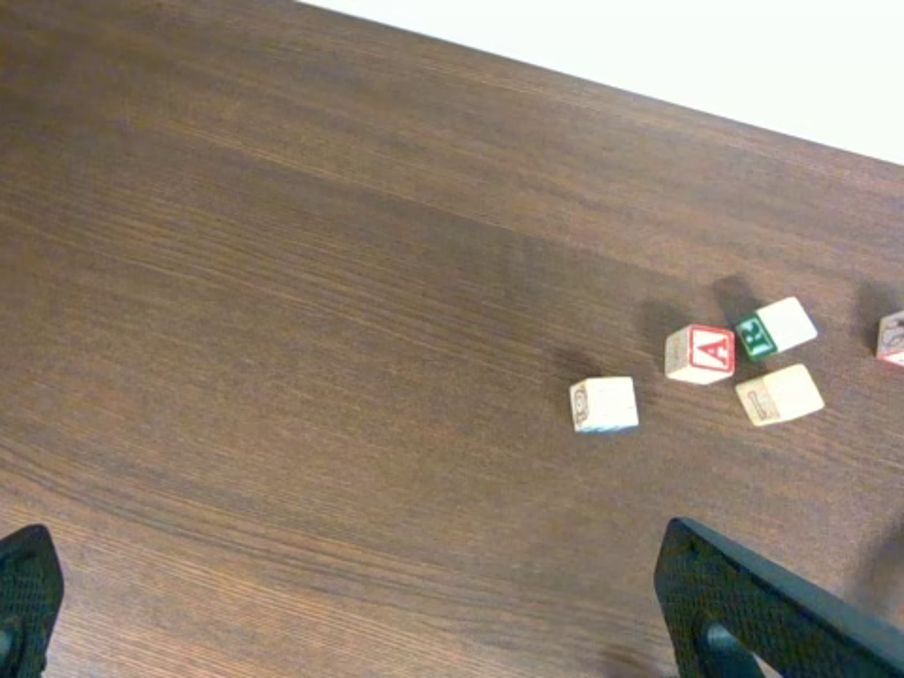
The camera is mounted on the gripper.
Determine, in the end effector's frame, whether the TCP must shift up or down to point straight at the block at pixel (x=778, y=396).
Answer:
Down.
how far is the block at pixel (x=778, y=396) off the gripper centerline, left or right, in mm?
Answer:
Right by 266 mm.
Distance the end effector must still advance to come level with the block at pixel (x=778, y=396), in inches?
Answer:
10.3 in.
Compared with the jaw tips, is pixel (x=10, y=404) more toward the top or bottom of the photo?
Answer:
Top.
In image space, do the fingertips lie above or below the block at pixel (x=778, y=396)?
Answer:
Below.
